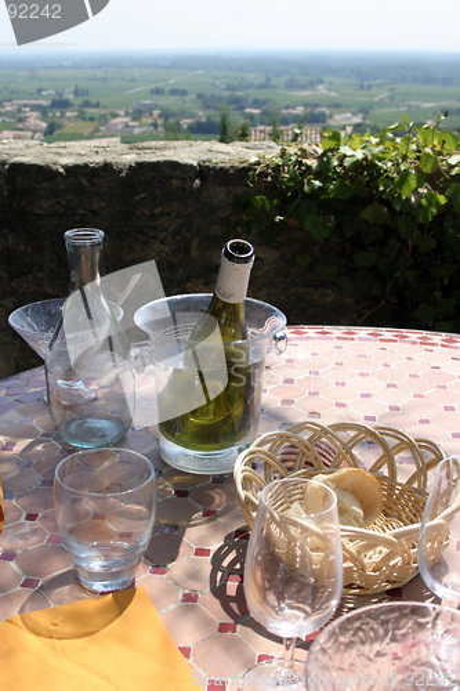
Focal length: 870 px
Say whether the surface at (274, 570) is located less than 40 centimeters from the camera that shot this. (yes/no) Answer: no
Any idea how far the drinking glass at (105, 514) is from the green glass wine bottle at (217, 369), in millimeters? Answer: About 246 millimeters, straight-line.
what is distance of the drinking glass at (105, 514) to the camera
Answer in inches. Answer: Somewhere near 31.8 inches.
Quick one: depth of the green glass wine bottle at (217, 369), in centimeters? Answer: The green glass wine bottle at (217, 369) sits about 99.2 centimeters away.
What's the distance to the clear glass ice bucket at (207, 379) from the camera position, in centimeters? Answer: The clear glass ice bucket at (207, 379) sits about 99.8 centimeters away.
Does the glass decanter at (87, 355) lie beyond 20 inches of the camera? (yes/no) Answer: yes
